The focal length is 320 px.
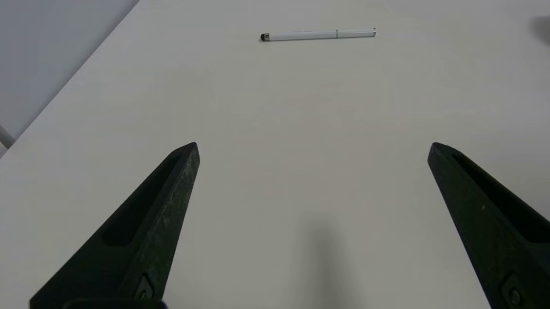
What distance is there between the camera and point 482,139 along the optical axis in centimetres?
24.5

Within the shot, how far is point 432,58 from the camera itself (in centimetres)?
33.7

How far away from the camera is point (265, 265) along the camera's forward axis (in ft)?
0.618

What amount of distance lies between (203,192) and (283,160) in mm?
66

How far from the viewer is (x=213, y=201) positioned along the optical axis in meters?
0.226

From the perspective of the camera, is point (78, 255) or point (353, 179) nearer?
point (78, 255)

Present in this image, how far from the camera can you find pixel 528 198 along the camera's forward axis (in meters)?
0.203

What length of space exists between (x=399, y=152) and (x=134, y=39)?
1.225ft

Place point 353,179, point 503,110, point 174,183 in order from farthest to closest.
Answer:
point 503,110 → point 353,179 → point 174,183

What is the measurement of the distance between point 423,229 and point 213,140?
176 millimetres

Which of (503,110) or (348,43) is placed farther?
(348,43)

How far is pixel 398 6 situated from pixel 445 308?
0.417 m

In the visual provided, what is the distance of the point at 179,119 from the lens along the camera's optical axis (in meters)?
0.297

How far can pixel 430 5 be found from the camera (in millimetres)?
439

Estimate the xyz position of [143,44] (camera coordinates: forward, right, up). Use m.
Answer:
(0.415, -0.170, 0.143)

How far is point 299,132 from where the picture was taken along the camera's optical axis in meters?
0.269

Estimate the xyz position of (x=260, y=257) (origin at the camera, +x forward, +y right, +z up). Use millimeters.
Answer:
(192, -8, -63)

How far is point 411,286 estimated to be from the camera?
171 mm

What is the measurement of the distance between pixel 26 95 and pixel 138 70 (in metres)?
0.109

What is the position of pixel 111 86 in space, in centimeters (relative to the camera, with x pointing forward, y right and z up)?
(34.9, -17.8, 7.5)

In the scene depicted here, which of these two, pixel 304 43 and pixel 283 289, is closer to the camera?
pixel 283 289

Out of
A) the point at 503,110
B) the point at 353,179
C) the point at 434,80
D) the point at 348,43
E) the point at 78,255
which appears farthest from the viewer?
the point at 348,43

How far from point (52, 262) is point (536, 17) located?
1.868ft
